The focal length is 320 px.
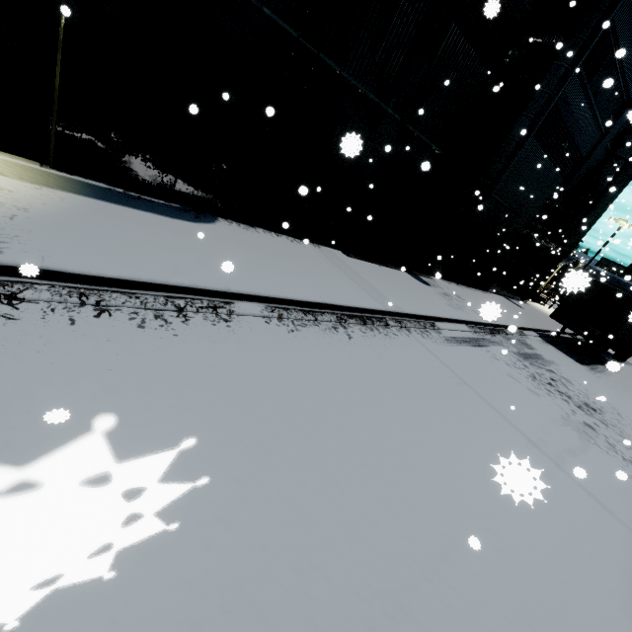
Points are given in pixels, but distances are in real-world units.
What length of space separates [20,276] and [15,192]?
255 cm

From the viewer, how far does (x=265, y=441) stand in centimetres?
368

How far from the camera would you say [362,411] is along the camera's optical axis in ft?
16.3

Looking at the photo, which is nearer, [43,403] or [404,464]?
[43,403]

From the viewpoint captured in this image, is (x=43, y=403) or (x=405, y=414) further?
(x=405, y=414)

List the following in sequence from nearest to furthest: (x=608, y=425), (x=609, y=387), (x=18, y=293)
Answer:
1. (x=18, y=293)
2. (x=608, y=425)
3. (x=609, y=387)

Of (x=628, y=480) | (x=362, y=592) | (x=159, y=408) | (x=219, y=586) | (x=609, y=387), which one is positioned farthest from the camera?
(x=609, y=387)

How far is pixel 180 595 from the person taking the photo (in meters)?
2.24

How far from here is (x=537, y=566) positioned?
12.8ft

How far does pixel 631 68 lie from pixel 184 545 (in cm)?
2608

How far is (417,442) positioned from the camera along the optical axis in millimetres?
4898

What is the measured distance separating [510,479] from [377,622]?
2.43 meters

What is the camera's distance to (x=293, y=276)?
797cm

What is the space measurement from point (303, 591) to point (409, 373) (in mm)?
4808

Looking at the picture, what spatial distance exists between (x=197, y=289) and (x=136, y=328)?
53.5 inches

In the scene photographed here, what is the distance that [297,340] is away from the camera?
5.93m

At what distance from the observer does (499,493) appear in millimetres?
4754

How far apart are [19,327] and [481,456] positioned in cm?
675

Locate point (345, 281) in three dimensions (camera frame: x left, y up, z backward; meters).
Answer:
(-0.87, 1.02, -9.48)

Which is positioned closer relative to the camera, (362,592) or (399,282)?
(362,592)

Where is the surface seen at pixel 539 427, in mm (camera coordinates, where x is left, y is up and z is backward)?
(-5286, -2626, -7469)

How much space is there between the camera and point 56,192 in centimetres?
613

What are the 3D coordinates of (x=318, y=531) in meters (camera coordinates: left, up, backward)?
(-0.02, -2.09, -3.06)
